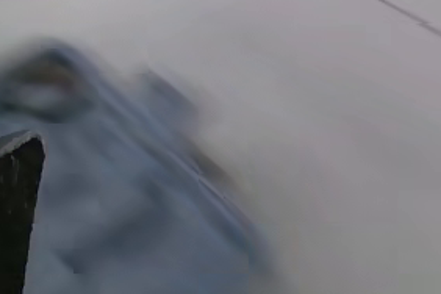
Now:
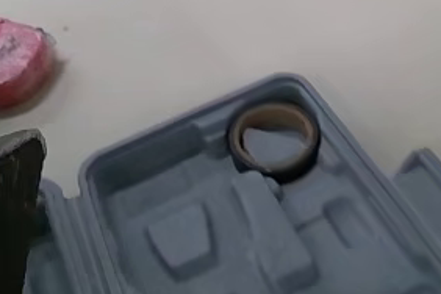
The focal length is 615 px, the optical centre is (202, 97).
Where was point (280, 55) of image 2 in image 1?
[56, 33]
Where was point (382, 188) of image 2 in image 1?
[131, 112]
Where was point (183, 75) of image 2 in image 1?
out of view
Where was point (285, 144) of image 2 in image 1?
[51, 93]
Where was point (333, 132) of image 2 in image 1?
[98, 83]
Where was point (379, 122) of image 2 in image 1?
[135, 72]
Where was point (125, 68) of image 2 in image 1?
out of view
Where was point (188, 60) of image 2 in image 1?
out of view
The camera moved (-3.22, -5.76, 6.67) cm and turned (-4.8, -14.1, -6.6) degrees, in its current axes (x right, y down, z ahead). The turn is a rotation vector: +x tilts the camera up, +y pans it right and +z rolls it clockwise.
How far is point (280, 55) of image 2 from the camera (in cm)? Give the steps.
Same point in image 1: (56, 33)
Lens distortion: small
Without the rotation = (56, 33) rotated by (4.8, 14.1, 6.6) degrees = (220, -25)
Shift in y = -25 − 55 = -80 px
Pixels from centre = -25 − 97 = -122 px
Depth = (focal length × move down − pixels from centre × move ahead) / shift = (615 × (-5.76) − (-122) × 6.67) / (-80) = (-3542.4 − (-813.74)) / (-80) = -2728.66 / (-80) = 34.1 cm
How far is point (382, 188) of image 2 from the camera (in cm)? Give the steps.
Same point in image 1: (131, 112)
Lens distortion: small
Without the rotation = (131, 112) rotated by (4.8, 14.1, 6.6) degrees = (285, 61)
Shift in y = 61 − 188 = -127 px
Pixels from centre = 61 − 97 = -36 px
Depth = (focal length × move down − pixels from centre × move ahead) / shift = (615 × (-5.76) − (-36) × 6.67) / (-127) = (-3542.4 − (-240.12)) / (-127) = -3302.28 / (-127) = 26.0 cm
